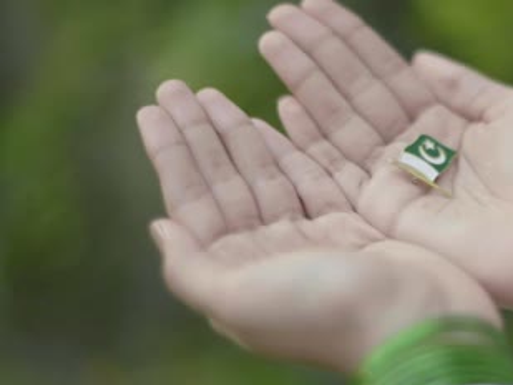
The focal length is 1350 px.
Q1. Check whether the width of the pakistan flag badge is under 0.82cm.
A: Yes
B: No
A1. B: No

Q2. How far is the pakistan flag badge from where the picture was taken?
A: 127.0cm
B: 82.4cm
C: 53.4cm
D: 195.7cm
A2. C: 53.4cm

